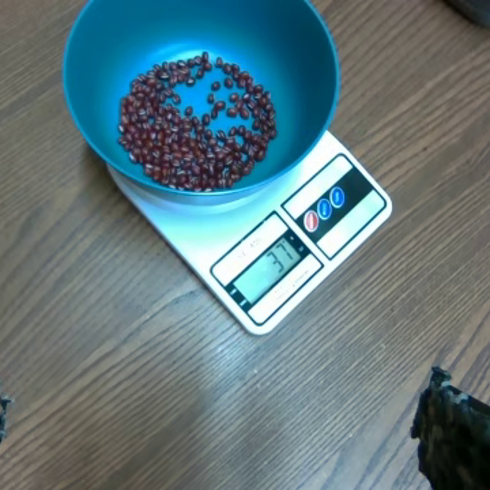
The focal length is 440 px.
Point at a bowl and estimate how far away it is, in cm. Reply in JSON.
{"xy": [300, 55], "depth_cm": 30.0}
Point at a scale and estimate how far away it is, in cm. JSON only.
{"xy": [321, 217], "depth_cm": 33.3}
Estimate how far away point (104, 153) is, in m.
0.27
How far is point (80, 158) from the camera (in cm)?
35.7
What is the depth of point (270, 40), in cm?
31.3
